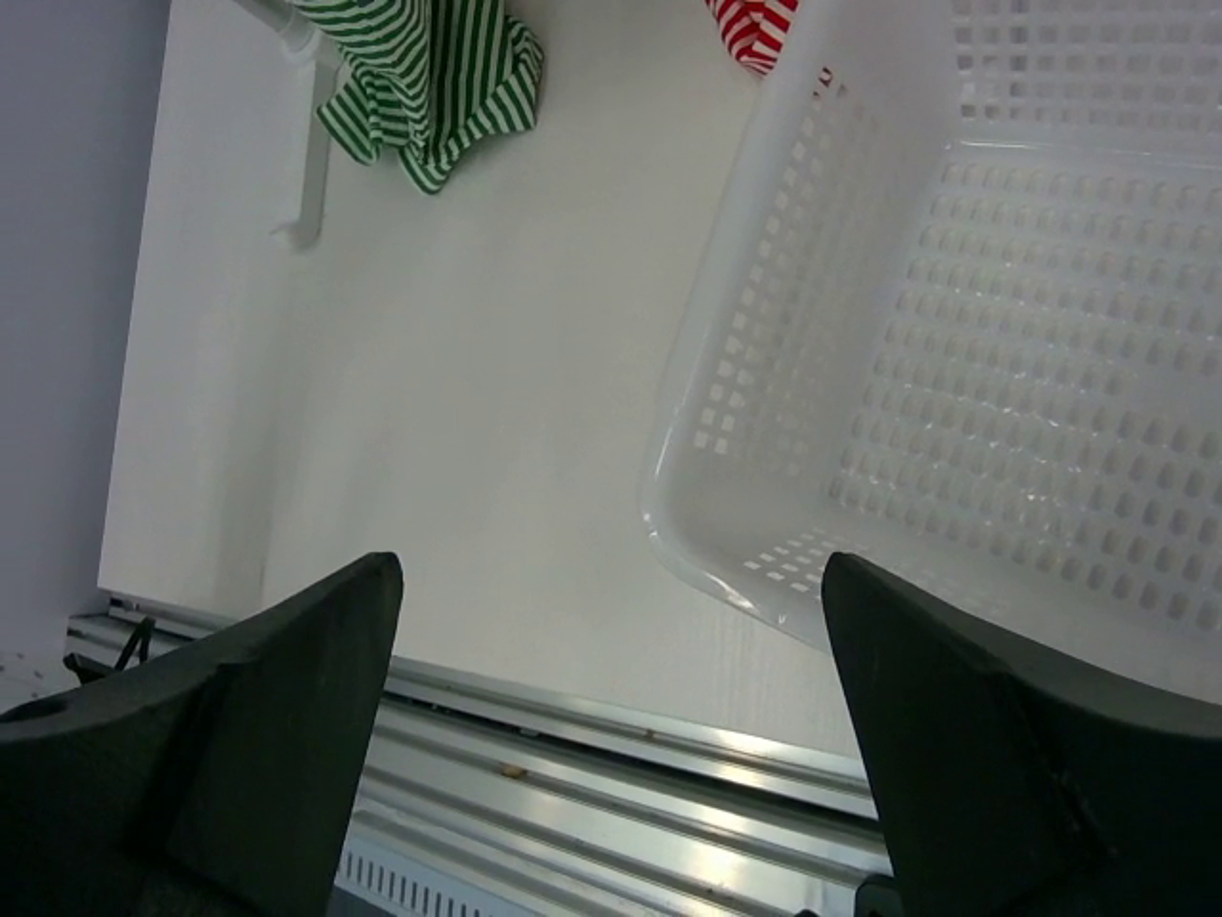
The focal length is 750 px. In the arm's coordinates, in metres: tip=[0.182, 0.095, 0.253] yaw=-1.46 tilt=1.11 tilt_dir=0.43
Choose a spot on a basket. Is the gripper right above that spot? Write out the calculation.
Basket: at (944, 371)
Going straight down, the gripper lands at: (893, 571)
Offset right in the picture ~ 0.028 m
Offset up in the picture ~ 0.092 m
Picture right, in the arm's axes = (cos(yaw), sin(yaw)) = (cos(-1.46), sin(-1.46)) = (0.111, -0.994)
Picture up, in the arm's axes = (-sin(yaw), cos(yaw)) = (0.994, 0.111)
Move = offset right * picture right + offset up * picture up = 0.028 * (0.111, -0.994) + 0.092 * (0.994, 0.111) = (0.095, -0.018) m
Target = tip + move = (0.182, 0.095) + (0.095, -0.018) = (0.277, 0.077) m
Length of the move = sqrt(0.095**2 + (-0.018)**2) = 0.097 m
Lined up (within 0.02 m)? 0.097 >= 0.02, so no
